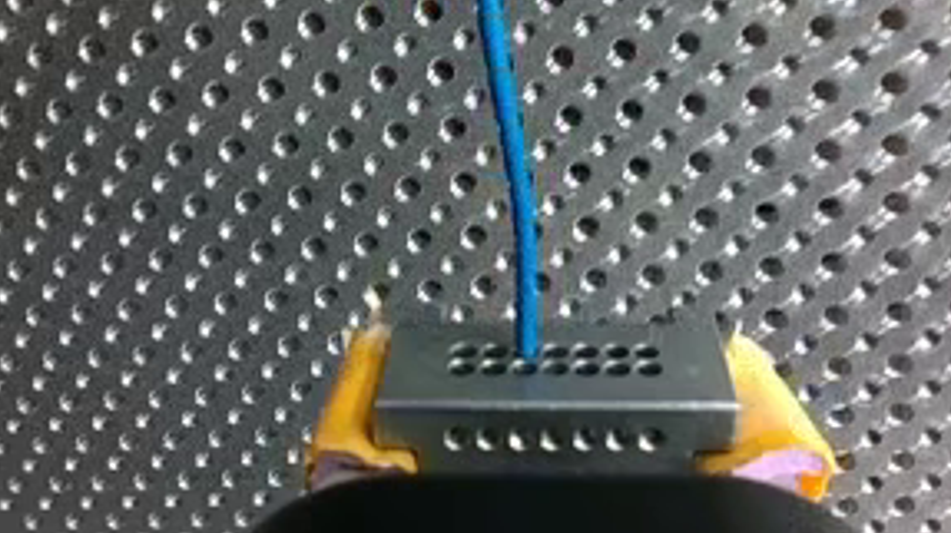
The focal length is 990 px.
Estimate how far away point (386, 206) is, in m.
0.349
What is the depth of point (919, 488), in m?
0.362
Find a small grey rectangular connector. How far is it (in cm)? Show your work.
Location: (617, 405)
Edges: (376, 397), (733, 397)
Apparent size = 733 - 376 = 357 px
Actual size ~ 4.2 cm
Distance from the camera = focal length * actual size / apparent size = 990 * 4.2 / 357 = 11.6 cm
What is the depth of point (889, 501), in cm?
36.7
